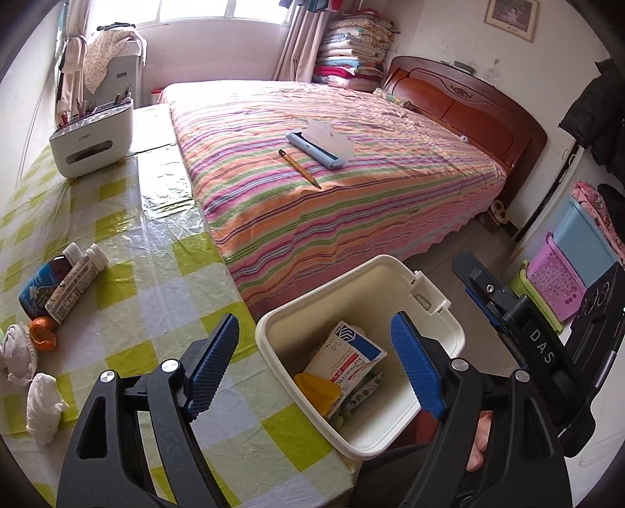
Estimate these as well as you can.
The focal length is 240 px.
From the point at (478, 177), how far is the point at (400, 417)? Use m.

roughly 1.14 m

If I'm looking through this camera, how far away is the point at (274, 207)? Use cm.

roughly 36 cm

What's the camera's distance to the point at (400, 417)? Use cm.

roughly 18 cm

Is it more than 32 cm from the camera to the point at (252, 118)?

yes

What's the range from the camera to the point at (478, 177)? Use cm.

roughly 91 cm

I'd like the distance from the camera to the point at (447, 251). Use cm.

roughly 119 cm

